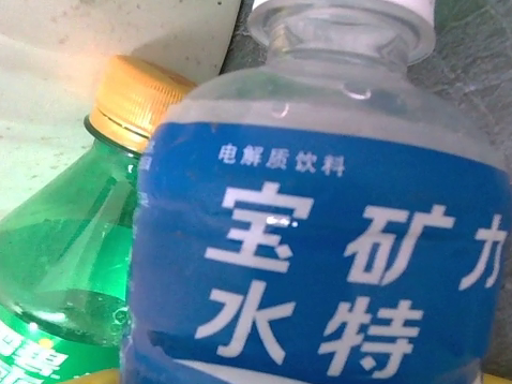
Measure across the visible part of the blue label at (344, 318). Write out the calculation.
Real size ≈ 5.8 cm
Edge pixels: (130, 296), (489, 334)
Size in the image = √((489 − 130)² + (334 − 296)²) = 361 px
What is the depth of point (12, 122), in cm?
10.3
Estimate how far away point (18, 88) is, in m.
0.097
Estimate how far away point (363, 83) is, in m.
0.066
